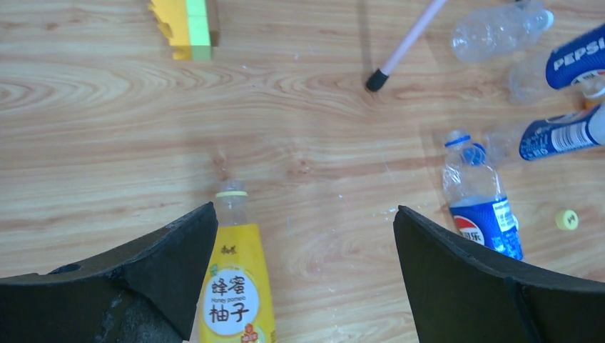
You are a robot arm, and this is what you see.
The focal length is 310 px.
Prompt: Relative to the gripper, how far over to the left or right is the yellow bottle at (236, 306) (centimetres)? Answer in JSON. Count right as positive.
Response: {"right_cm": -5.9}

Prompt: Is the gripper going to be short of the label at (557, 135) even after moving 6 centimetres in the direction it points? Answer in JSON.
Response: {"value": true}

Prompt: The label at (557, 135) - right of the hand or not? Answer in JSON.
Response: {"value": true}

